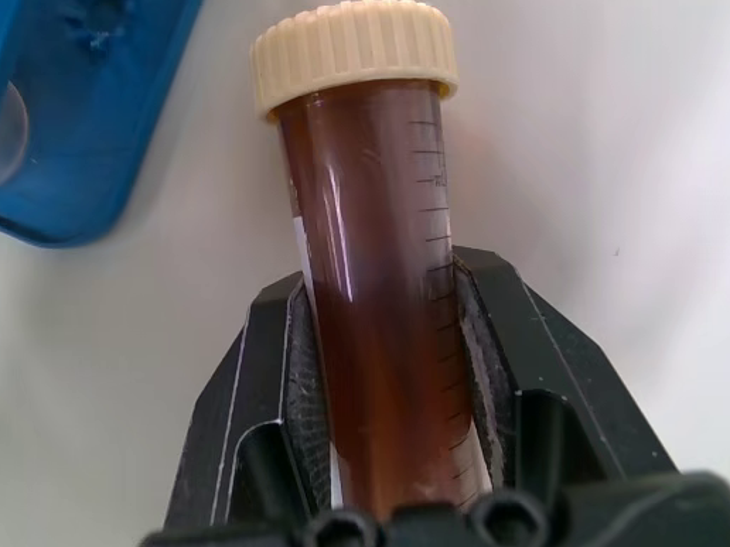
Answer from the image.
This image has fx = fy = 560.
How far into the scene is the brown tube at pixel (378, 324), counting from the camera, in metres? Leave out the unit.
0.085

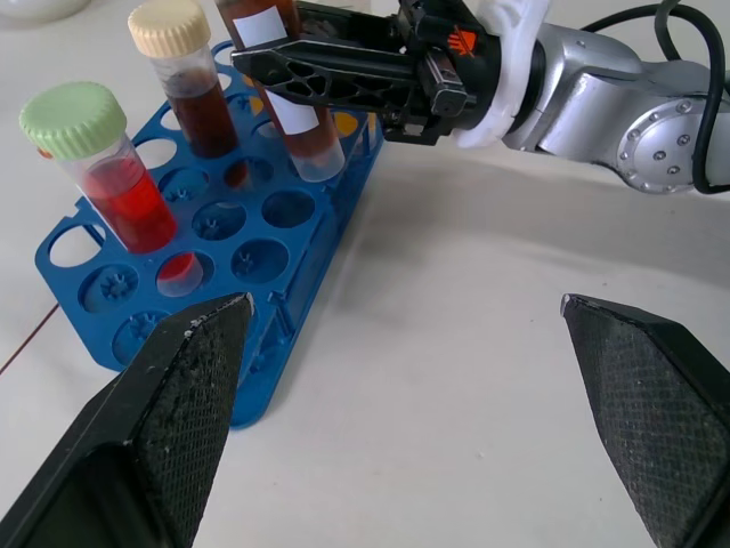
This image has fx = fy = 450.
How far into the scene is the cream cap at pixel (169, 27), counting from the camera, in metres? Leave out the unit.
0.197

